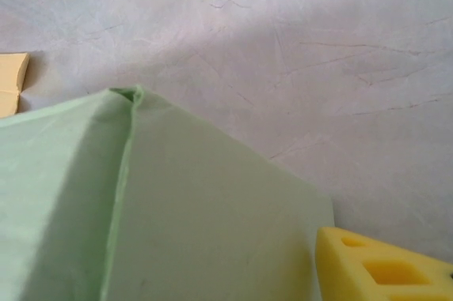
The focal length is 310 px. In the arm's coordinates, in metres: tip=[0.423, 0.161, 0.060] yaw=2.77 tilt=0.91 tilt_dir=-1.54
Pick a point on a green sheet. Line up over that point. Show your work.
Green sheet: at (138, 212)
Going straight down, the gripper lands at: (254, 243)
Error right in the picture ≈ 0.000 m
Error up in the picture ≈ 0.006 m
Picture right, in the arm's axes = (cos(yaw), sin(yaw)) = (cos(2.77), sin(2.77)) = (-0.932, 0.363)
Picture up, in the arm's axes = (-sin(yaw), cos(yaw)) = (-0.363, -0.932)
Move = error right * picture right + error up * picture up = 0.000 * (-0.932, 0.363) + 0.006 * (-0.363, -0.932) = (-0.002, -0.006) m
Target = tip + move = (0.423, 0.161) + (-0.002, -0.006) = (0.421, 0.155) m
Distance to move = sqrt((-0.002)^2 + (-0.006)^2) = 0.006 m
Lined up already (within 0.02 m)? 0.006 < 0.02, so yes
